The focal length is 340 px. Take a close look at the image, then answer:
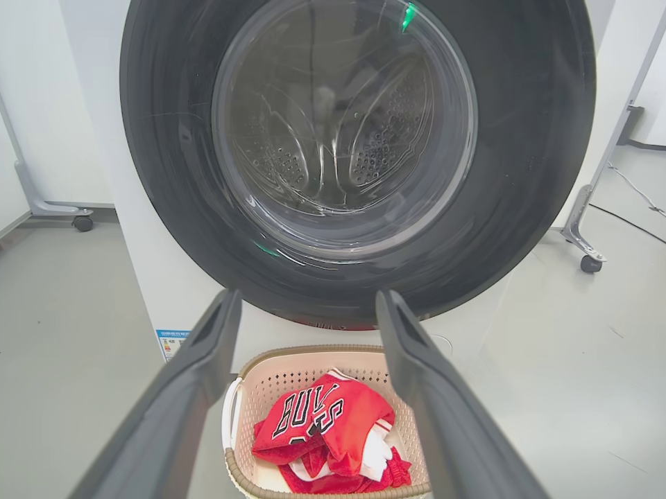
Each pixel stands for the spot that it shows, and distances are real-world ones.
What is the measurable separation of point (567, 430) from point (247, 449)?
0.542 meters

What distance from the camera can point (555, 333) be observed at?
2.663ft

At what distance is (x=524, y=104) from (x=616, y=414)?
2.104 ft

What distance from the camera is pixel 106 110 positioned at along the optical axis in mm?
370

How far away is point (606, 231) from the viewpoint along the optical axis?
4.297 feet

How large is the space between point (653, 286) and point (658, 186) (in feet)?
4.033

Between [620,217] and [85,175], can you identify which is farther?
[620,217]

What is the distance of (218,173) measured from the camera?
0.420 meters

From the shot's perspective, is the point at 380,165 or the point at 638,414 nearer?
the point at 380,165

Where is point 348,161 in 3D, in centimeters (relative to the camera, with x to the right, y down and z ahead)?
(2.3, -12.0, 46.6)

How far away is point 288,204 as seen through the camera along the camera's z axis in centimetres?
48.6

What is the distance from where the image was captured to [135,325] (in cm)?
73.8

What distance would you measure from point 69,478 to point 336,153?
614mm

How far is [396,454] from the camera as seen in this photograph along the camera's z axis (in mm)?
491

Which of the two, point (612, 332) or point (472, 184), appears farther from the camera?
point (612, 332)

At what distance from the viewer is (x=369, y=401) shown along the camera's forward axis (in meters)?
0.492

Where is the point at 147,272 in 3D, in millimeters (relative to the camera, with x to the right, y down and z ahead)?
(-273, 35, 488)

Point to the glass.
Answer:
(342,131)
